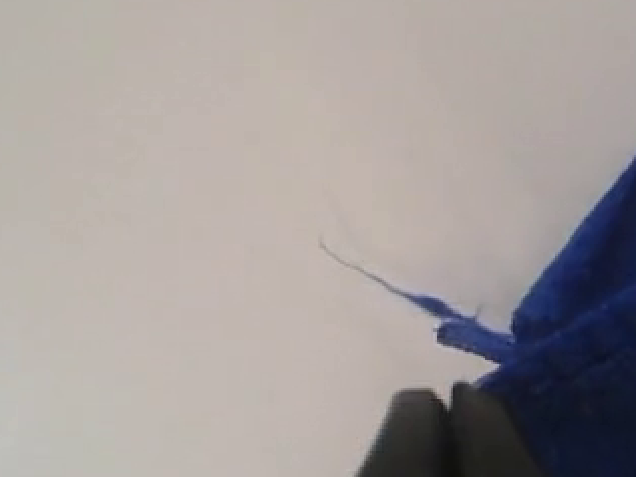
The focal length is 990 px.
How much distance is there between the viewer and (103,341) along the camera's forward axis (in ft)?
0.872

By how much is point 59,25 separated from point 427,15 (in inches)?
4.23

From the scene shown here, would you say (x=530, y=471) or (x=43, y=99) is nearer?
(x=530, y=471)

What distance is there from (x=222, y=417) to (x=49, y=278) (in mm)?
62

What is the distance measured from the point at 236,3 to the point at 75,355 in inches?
4.06

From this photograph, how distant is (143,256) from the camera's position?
0.877 ft

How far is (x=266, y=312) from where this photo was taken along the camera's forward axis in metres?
0.254

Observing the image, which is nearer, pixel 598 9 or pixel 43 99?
pixel 598 9

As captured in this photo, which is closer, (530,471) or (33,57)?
(530,471)

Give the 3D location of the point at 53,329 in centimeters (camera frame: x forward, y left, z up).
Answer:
(27.1, 6.8, -2.3)

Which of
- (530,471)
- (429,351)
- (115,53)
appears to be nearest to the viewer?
(530,471)

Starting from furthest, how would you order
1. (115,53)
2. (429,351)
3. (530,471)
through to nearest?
(115,53) > (429,351) > (530,471)

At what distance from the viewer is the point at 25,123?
11.33 inches

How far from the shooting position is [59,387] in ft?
0.876

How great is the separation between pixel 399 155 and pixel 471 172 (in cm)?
1.9

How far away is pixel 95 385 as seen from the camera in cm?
26.4

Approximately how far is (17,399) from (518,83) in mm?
152

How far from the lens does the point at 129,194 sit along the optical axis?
0.894 feet

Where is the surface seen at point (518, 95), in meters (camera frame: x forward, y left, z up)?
(0.244, -0.050, 0.036)

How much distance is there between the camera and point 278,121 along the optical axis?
0.264 metres

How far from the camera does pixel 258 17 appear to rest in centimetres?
27.3

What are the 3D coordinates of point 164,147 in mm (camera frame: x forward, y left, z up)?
(273, 41, 24)

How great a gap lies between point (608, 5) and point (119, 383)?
0.157m
